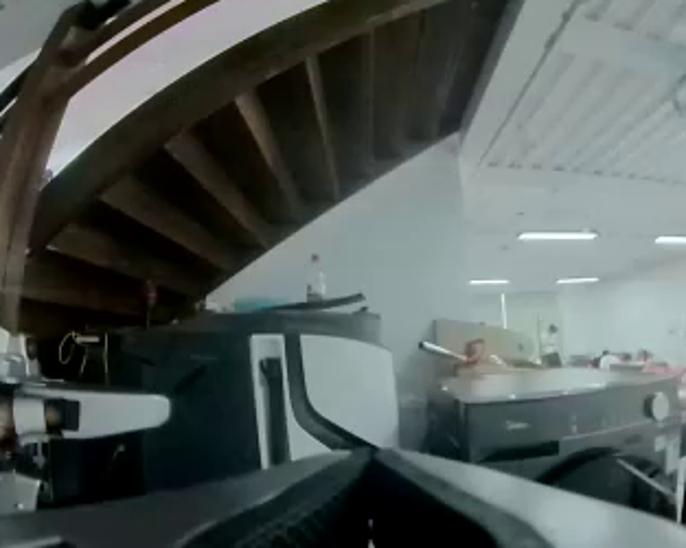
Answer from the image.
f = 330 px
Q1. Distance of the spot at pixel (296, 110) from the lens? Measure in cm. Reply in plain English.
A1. The depth of the spot at pixel (296, 110) is 133.5 centimeters.

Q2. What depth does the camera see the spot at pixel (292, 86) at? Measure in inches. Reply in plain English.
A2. The distance from the camera to the spot at pixel (292, 86) is 47.0 inches.

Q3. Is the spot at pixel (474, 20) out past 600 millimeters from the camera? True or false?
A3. true

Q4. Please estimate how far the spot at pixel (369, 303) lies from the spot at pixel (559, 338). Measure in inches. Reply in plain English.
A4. As the crow flies, the spot at pixel (369, 303) to the spot at pixel (559, 338) is 164.8 inches.

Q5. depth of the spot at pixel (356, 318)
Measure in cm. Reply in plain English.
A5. Relative to the camera, the spot at pixel (356, 318) sits at a depth of 86.0 centimeters.

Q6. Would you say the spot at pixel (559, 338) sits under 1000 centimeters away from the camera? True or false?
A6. true

